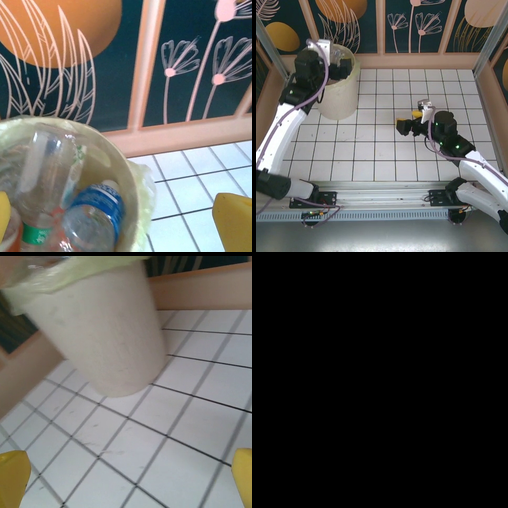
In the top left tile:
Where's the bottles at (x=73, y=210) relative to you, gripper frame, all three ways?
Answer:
Left: 3.9 cm, then down: 10.5 cm, then forward: 8.8 cm
